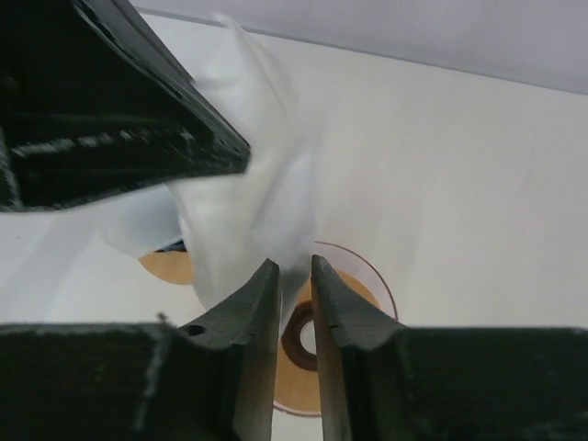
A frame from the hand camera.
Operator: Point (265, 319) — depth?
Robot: 8.4 centimeters.
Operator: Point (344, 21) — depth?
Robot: 61.9 centimeters.
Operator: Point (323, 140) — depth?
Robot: 56.1 centimeters.
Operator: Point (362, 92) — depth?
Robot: 59.5 centimeters.
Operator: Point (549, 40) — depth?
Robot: 52.2 centimeters.
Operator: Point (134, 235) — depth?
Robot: 27.6 centimeters.
